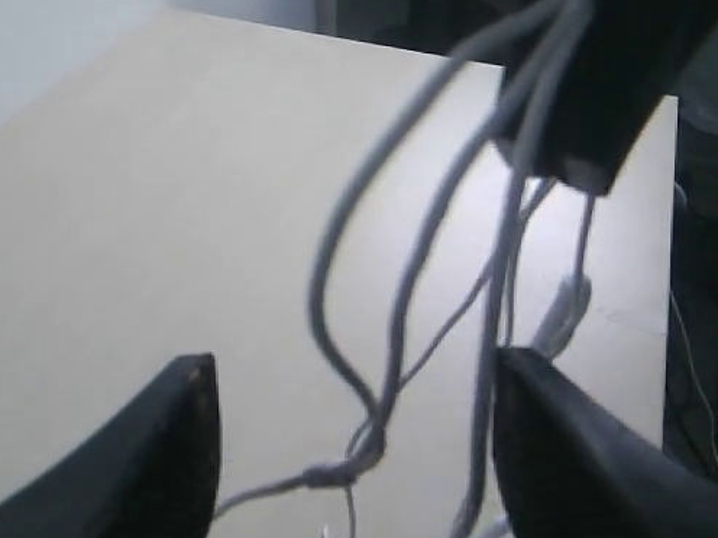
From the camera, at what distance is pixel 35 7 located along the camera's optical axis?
77.6 cm

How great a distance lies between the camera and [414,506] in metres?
0.47

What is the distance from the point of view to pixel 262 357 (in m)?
0.55

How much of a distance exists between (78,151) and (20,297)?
21.5 centimetres

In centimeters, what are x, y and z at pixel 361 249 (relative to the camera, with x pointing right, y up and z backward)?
(0.2, 1.8, -64.1)

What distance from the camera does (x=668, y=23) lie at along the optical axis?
10.4cm

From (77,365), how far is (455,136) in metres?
0.45

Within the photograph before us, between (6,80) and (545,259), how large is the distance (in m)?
0.60

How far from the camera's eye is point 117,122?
79.3 cm

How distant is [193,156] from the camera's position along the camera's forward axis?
74.5 centimetres

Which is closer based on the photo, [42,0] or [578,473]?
[578,473]

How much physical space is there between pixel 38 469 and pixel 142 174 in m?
0.33

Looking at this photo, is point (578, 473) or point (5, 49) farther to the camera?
point (5, 49)

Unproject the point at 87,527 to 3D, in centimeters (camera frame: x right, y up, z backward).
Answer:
(-2.6, -2.5, -7.1)

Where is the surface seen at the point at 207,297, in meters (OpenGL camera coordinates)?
(-0.126, -0.023, -0.596)

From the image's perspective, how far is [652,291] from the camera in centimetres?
60.9

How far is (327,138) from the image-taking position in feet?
2.54

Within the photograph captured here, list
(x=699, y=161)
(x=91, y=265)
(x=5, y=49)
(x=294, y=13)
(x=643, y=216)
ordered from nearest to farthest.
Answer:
(x=91, y=265) < (x=643, y=216) < (x=5, y=49) < (x=294, y=13) < (x=699, y=161)

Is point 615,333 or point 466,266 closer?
point 615,333

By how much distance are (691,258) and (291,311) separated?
1.45m

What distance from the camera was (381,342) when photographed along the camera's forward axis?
564mm

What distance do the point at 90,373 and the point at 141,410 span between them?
47.7 cm

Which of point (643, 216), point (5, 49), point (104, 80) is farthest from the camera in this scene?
point (104, 80)
